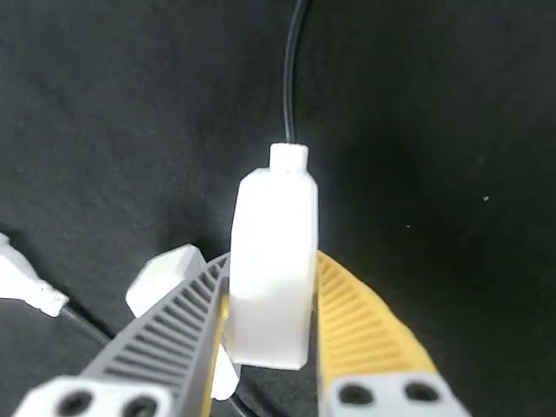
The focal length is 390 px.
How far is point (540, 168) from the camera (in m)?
0.137
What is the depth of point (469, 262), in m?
0.145
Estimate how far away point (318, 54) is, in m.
0.140
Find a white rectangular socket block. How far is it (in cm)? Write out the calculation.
Location: (271, 261)
Edges: (267, 366), (280, 143)
Apparent size = sqrt((280 - 267)**2 + (366 - 143)**2) = 223 px
Real size ~ 6.0 cm
Distance from the camera = focal length * real size / apparent size = 390 * 6.0 / 223 = 10.5 cm
